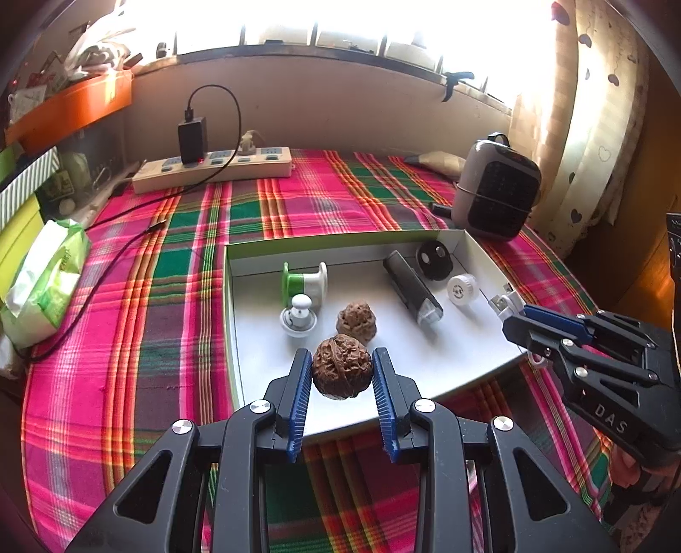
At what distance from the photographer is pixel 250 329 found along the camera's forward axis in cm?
17.8

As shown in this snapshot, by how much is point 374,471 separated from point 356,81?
0.585 m

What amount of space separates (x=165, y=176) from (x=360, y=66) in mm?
408

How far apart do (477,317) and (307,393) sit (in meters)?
0.188

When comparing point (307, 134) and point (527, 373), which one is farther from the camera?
point (307, 134)

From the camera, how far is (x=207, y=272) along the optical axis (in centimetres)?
20.9

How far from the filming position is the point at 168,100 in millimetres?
320

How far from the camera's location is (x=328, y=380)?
10.6 cm

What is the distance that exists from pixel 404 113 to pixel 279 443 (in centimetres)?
59.7

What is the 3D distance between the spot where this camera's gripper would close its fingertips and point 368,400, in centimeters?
4.9

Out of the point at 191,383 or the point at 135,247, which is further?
the point at 135,247

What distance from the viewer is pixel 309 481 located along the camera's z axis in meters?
0.119

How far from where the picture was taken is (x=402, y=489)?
0.120 meters

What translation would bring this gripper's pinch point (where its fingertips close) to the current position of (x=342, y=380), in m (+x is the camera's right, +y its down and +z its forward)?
(0.001, 0.003, -0.025)

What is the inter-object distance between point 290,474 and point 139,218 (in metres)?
0.323

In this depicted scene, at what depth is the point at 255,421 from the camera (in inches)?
2.78

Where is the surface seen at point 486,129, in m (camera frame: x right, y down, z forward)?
(0.372, -0.406, 0.498)

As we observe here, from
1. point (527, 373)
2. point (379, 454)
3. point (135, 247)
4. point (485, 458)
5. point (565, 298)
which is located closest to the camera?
point (485, 458)

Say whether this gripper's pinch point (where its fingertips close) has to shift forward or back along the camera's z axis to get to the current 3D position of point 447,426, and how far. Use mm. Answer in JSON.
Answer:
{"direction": "back", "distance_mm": 64}

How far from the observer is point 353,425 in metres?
0.115

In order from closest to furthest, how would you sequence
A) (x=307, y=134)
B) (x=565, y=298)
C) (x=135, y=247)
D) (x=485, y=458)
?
1. (x=485, y=458)
2. (x=135, y=247)
3. (x=565, y=298)
4. (x=307, y=134)

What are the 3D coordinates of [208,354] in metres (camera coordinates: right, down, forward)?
(-0.091, 0.045, 0.160)

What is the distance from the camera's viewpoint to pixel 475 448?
6.2cm

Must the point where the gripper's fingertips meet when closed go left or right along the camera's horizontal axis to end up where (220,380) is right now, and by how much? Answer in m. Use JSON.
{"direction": "left", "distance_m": 0.078}

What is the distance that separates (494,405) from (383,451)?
0.319 feet

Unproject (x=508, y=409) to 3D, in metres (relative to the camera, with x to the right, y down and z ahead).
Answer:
(0.134, 0.096, 0.162)

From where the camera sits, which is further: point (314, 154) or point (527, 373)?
point (314, 154)
